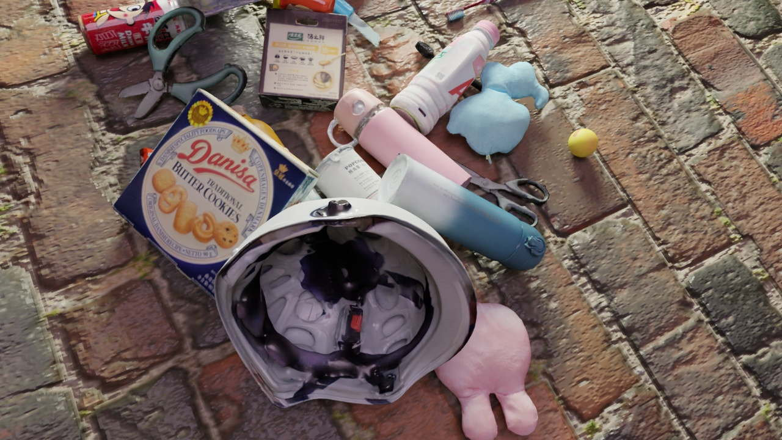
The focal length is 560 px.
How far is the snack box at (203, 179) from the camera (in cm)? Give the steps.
Opposite edges: (262, 131), (164, 255)
Actual size parallel to the image plane ≈ 18.5 cm
Apparent size = sqrt((262 - 164)^2 + (255 - 131)^2) = 158 px
Distance from the camera = focal length * actual size / apparent size = 560 * 18.5 / 158 = 65.6 cm
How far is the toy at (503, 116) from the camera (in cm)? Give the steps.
Opposite edges: (531, 64), (470, 146)
Actual size parallel to the image plane ≈ 14.5 cm
Apparent size = sqrt((531 - 470)^2 + (146 - 64)^2) = 102 px
Distance from the camera = focal length * actual size / apparent size = 560 * 14.5 / 102 = 79.6 cm
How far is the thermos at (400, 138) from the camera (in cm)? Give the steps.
Opposite edges: (347, 91), (465, 187)
Actual size parallel to the image plane ≈ 20.2 cm
Apparent size = sqrt((465 - 347)^2 + (187 - 91)^2) = 152 px
Distance from the camera = focal length * actual size / apparent size = 560 * 20.2 / 152 = 74.4 cm
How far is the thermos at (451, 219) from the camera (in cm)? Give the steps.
Opposite edges: (384, 172), (541, 260)
Actual size parallel to the image plane ≈ 21.6 cm
Apparent size = sqrt((541 - 384)^2 + (260 - 172)^2) = 180 px
Distance from the camera = focal length * actual size / apparent size = 560 * 21.6 / 180 = 67.2 cm
